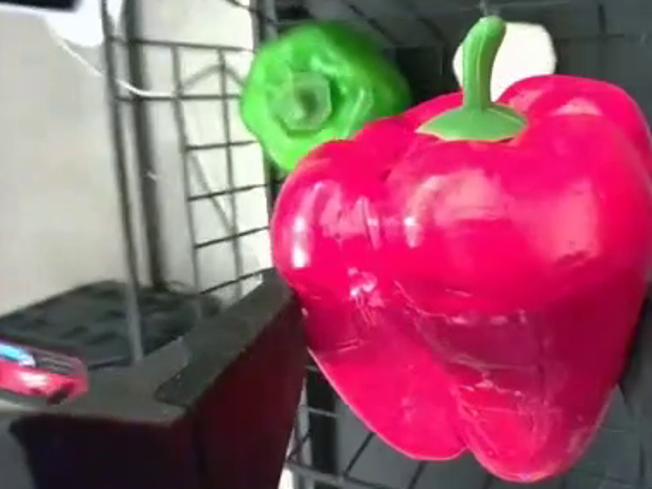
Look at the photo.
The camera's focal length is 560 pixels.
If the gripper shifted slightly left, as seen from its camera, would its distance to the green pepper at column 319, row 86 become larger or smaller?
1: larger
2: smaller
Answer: 2: smaller
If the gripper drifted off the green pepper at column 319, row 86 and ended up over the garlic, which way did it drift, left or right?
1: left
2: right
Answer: 2: right
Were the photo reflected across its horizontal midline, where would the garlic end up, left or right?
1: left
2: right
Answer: 2: right
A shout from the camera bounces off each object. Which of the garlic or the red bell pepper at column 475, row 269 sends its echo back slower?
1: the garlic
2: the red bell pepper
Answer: 1: the garlic
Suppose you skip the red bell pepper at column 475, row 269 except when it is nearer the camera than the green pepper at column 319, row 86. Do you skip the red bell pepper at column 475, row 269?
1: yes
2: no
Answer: 2: no
